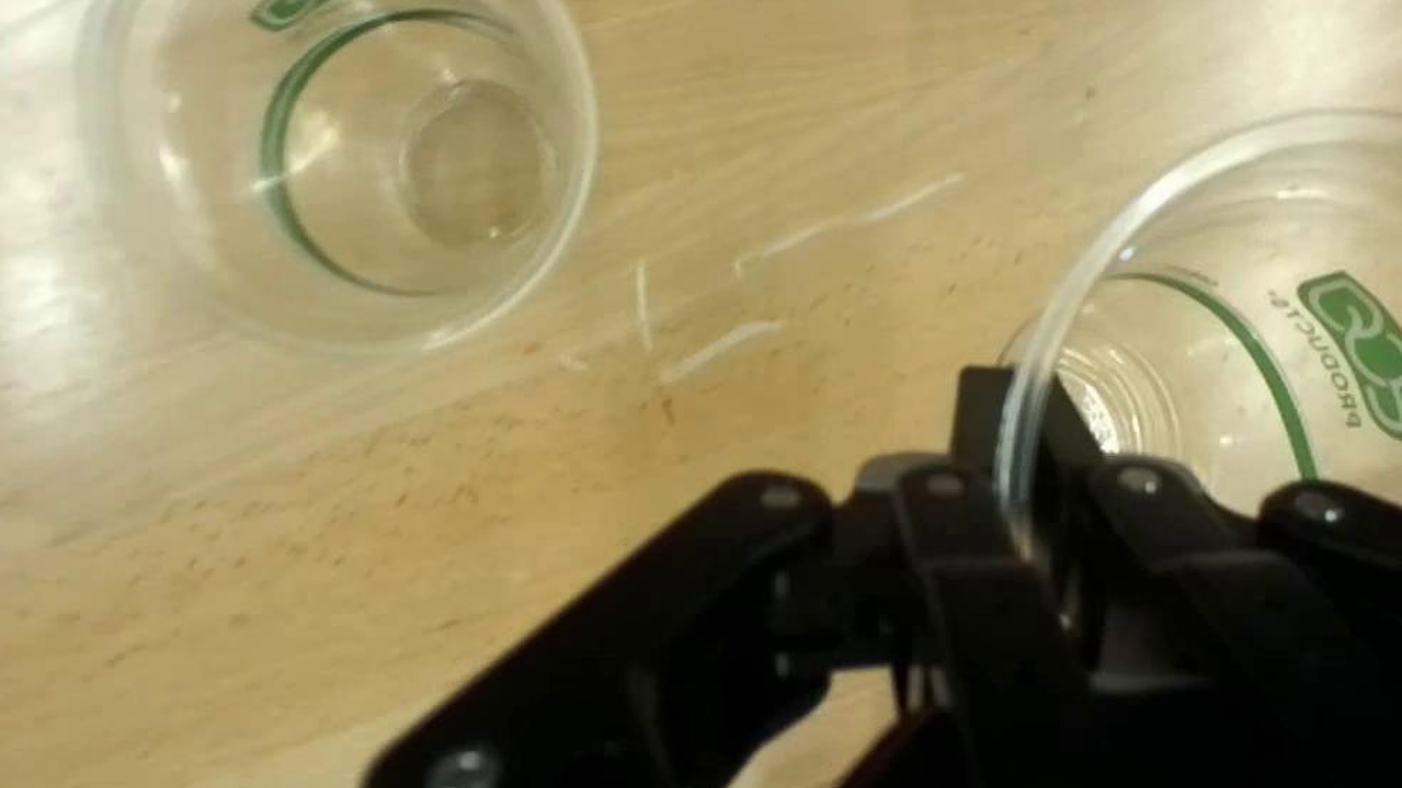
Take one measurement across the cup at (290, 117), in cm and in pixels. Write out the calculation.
Physical size ~ 15.5 cm
Endpoints: (83, 117), (596, 117)
Apparent size = 596 - 83 = 513 px
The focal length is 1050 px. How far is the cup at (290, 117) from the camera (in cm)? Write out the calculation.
Depth = focal length * physical size / apparent size = 1050 * 15.5 / 513 = 31.7 cm
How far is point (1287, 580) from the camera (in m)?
0.100
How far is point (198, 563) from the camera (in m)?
0.330
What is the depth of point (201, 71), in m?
0.319
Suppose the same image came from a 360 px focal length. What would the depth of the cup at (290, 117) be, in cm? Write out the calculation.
Depth = focal length * physical size / apparent size = 360 * 15.5 / 513 = 10.9 cm
